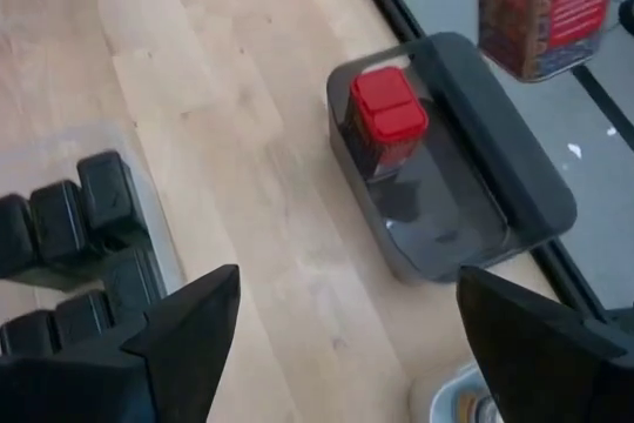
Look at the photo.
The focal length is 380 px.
[request] How much length does the red-topped spice at 386,118 have?
(A) 4.7 cm
(B) 8.5 cm
[reply] (B)
